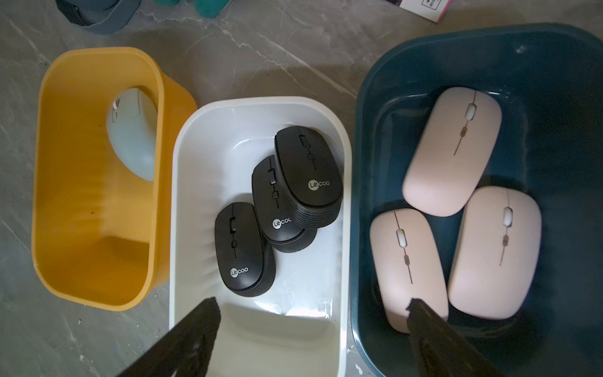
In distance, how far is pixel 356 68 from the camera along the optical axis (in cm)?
22.8

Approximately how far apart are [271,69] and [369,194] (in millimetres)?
174

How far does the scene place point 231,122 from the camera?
0.212 meters

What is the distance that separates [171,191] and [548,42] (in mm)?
322

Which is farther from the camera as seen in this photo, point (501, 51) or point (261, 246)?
point (261, 246)

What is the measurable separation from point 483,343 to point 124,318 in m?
0.422

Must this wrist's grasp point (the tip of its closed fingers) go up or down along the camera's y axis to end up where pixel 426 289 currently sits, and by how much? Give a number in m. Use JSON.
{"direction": "down", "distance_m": 0.033}

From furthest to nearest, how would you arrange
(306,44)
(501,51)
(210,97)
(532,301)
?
(210,97) > (306,44) > (532,301) > (501,51)

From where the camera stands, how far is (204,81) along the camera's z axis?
0.264 meters

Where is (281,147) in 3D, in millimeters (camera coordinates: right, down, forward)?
(-22, -36, 197)

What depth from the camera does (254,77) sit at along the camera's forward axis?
0.250m

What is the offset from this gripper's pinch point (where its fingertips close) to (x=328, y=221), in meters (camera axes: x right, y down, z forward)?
(0.021, -0.022, 0.099)

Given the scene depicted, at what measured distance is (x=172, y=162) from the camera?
19.6 centimetres

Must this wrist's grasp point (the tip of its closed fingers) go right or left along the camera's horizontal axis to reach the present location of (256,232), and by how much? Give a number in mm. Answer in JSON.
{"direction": "left", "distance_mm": 52}

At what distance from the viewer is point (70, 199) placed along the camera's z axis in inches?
10.18

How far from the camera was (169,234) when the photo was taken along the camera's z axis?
21.8 cm

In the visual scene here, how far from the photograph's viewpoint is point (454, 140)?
18.2cm

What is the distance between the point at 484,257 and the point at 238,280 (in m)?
0.227

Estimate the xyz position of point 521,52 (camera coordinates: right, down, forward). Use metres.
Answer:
(0.155, -0.091, 0.151)

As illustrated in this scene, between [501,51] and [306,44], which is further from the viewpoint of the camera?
[306,44]

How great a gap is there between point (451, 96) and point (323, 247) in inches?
7.13

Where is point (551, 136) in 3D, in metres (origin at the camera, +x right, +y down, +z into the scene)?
(0.201, -0.040, 0.172)

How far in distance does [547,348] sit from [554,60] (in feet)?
0.670

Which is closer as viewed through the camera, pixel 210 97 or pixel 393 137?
pixel 393 137

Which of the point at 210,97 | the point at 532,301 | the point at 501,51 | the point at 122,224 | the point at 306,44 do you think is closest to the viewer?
the point at 501,51

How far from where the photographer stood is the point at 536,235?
175mm

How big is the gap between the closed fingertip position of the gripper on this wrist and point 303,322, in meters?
0.167
